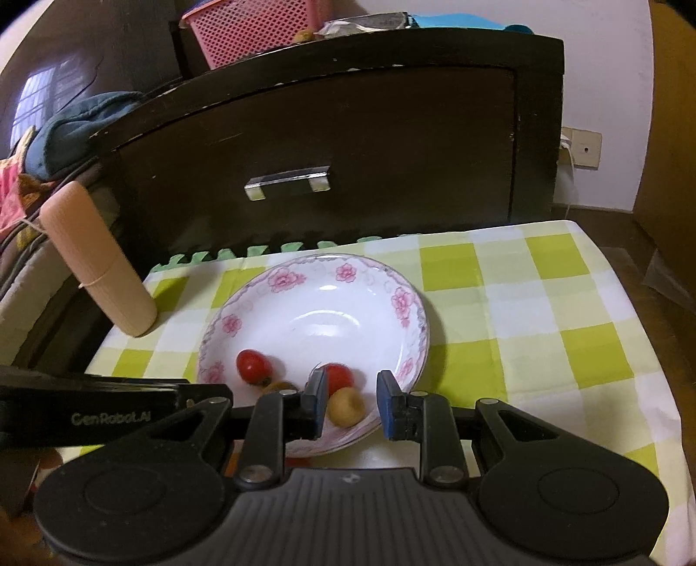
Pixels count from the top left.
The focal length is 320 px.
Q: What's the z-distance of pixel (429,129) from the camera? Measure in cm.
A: 25.3 cm.
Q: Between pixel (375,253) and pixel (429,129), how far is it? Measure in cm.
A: 13.4 cm.
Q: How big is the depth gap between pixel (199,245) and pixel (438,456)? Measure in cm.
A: 33.2 cm.
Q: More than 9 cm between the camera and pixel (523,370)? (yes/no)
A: Yes.
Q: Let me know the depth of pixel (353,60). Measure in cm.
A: 21.6 cm.
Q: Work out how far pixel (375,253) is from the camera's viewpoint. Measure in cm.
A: 32.4 cm.
